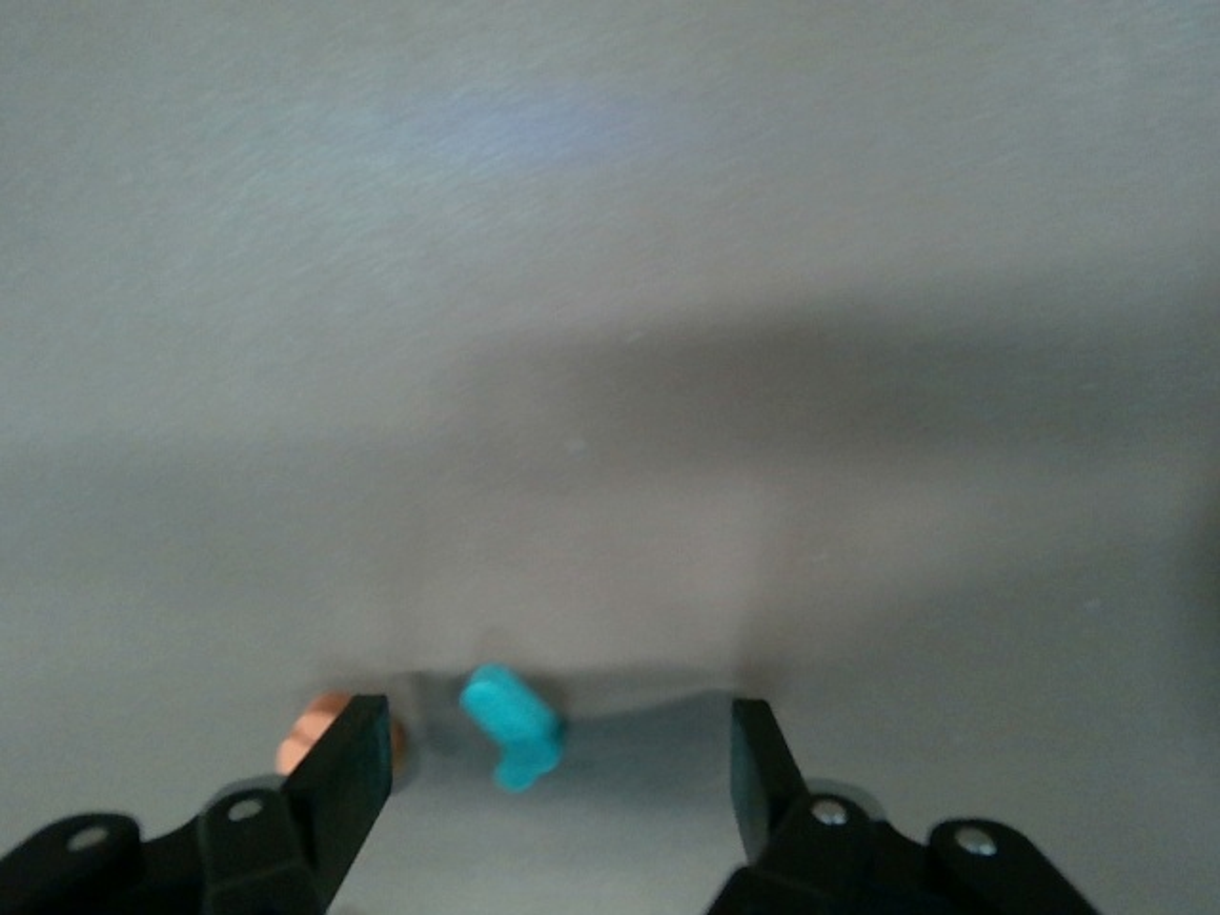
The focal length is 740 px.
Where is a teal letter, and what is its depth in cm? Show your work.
Location: (513, 727)
Endpoints: (488, 664), (542, 776)
Apparent size = √((542 − 488)² + (776 − 664)²) = 124 px
True size ≈ 2.6 cm
Depth = focal length × true size / apparent size = 740 × 2.6 / 124 = 15.5 cm
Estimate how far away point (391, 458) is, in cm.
14.9
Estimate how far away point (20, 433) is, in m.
0.155
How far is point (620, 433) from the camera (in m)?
0.143
